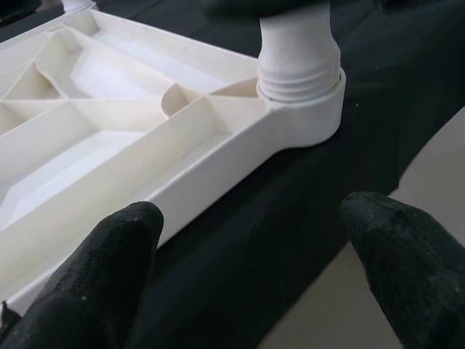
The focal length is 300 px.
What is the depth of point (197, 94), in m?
0.18
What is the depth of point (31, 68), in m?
0.27
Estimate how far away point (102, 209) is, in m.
0.16
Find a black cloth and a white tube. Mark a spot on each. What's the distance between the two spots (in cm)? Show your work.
Black cloth: pixel (235, 269), depth ~ 13.4 cm
White tube: pixel (299, 59), depth ~ 13.5 cm
Gap in the image plane ~ 10.0 cm
Depth gap = 13.5 - 13.4 = 0.1 cm
Straight-line distance = sqrt(gap in the image plane**2 + depth gap**2) = sqrt(10.0**2 + 0.1**2) = 10.0 cm
